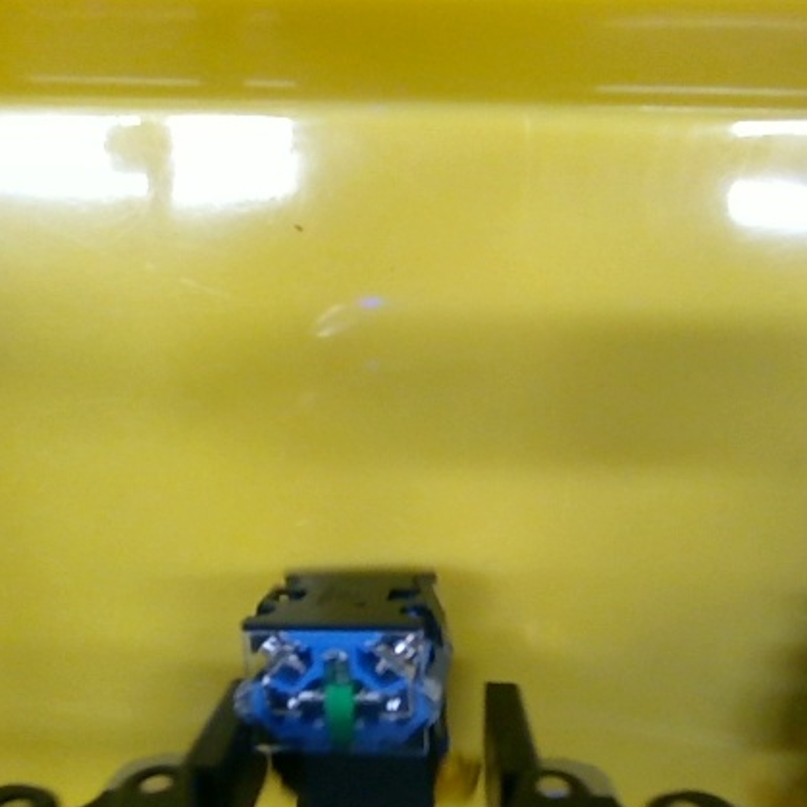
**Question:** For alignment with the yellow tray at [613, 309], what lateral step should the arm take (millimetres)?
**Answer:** right by 48

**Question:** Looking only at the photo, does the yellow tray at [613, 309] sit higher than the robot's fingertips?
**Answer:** yes

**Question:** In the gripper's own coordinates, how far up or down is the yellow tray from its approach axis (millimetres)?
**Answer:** up by 90

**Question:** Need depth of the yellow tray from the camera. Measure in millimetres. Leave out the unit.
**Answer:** 152

